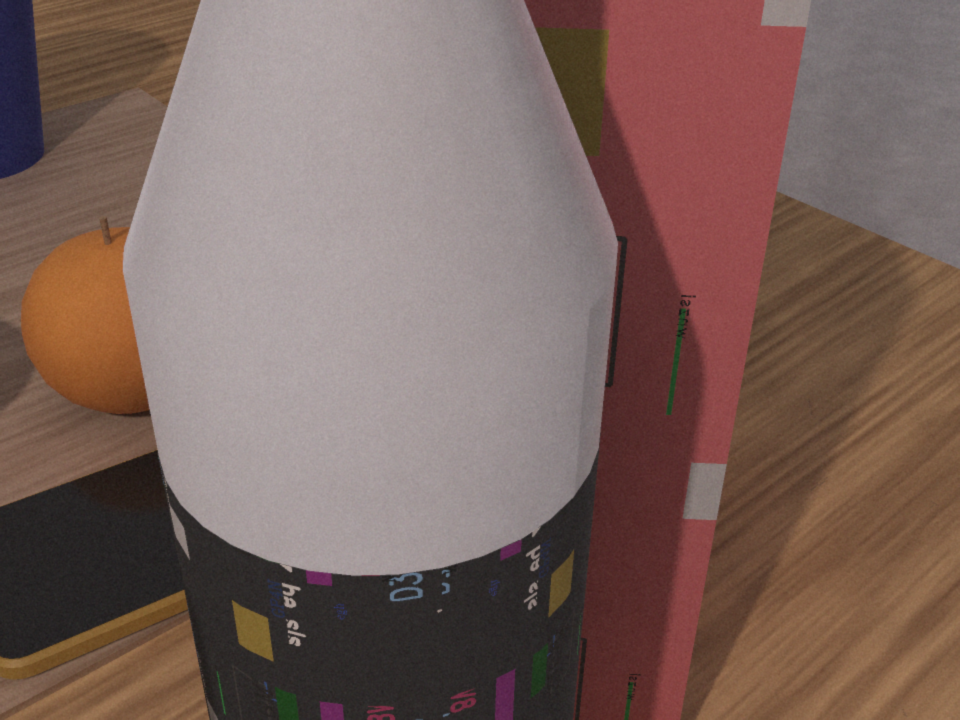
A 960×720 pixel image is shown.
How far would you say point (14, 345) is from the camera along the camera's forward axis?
47.1 centimetres

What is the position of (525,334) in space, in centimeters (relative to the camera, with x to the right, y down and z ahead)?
(0.6, -0.3, 15.6)

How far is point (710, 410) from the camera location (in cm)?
24.7

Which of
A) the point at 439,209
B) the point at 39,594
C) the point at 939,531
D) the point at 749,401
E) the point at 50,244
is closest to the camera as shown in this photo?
the point at 439,209

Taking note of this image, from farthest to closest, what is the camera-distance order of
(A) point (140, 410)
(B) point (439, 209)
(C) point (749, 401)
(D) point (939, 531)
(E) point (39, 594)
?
(C) point (749, 401) > (A) point (140, 410) > (D) point (939, 531) > (E) point (39, 594) > (B) point (439, 209)

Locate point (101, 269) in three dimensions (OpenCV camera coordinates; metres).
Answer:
(-0.130, -0.031, 0.400)

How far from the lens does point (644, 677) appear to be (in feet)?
0.98

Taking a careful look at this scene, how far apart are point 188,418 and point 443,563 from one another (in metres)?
0.04

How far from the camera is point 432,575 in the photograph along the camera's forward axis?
173 millimetres

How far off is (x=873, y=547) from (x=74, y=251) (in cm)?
29.3

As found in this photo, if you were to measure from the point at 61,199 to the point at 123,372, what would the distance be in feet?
0.68

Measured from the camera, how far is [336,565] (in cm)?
17.0

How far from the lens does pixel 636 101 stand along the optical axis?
8.17 inches

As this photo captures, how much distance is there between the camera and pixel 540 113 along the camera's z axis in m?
0.16

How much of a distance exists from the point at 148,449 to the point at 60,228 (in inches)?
7.03

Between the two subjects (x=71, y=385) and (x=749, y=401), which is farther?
(x=749, y=401)

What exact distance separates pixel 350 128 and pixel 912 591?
29.5cm

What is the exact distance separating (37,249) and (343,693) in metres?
0.40

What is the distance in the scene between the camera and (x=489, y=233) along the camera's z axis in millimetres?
151

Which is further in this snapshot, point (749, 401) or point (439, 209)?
point (749, 401)

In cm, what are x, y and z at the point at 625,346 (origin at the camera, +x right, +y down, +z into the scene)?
(3.0, -0.3, 23.9)

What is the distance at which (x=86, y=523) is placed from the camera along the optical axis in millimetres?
377

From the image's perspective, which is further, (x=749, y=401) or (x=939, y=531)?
(x=749, y=401)
